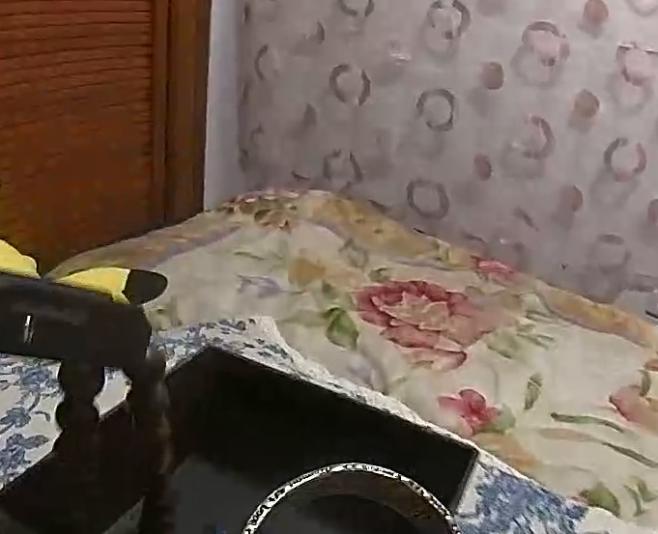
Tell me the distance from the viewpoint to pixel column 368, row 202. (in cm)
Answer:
218.3 centimetres.
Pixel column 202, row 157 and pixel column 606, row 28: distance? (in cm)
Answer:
154.2 centimetres.
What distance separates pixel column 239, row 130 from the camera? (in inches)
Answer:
91.1 inches.
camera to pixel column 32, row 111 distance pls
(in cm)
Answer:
96.0 centimetres.
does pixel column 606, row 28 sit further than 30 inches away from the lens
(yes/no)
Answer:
Yes.
